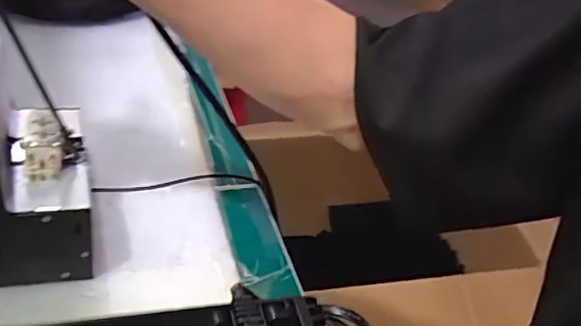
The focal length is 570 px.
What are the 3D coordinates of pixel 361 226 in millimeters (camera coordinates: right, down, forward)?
(160, 153, 1373)

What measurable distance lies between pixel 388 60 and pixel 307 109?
0.06m

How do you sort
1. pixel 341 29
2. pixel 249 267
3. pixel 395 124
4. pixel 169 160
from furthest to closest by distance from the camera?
pixel 169 160 > pixel 249 267 > pixel 341 29 > pixel 395 124

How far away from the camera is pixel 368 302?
34.47 inches

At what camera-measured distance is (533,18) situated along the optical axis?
11.10 inches

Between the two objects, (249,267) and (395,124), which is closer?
(395,124)

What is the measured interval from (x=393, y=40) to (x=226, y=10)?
97mm

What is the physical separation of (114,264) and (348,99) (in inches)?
8.67

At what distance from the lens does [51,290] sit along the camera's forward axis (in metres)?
0.40

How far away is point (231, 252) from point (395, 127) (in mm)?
201

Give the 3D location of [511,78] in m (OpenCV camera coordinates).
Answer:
(0.100, -0.038, 0.286)

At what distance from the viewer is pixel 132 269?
0.43 metres

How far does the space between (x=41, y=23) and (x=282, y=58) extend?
481mm

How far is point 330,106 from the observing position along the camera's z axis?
367 mm

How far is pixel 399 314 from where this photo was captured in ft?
2.88

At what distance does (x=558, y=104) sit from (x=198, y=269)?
27.7 cm

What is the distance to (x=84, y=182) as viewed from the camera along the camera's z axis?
1.299ft

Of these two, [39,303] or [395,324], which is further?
[395,324]

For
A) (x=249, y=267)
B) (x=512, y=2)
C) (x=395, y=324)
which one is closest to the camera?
(x=512, y=2)

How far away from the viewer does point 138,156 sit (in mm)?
532

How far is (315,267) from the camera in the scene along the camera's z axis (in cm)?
138.2

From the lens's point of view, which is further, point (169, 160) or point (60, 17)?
point (60, 17)

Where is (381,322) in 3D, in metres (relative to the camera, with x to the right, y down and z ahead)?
(0.133, 0.241, 0.869)
